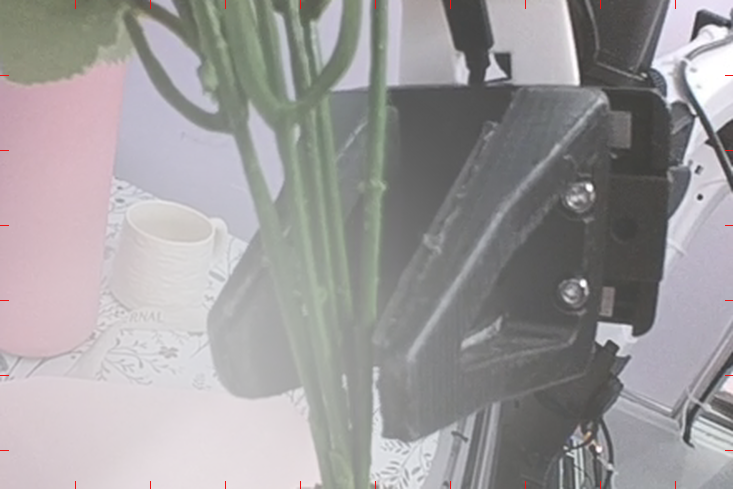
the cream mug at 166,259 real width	92 millimeters.
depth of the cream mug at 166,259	501 millimeters.
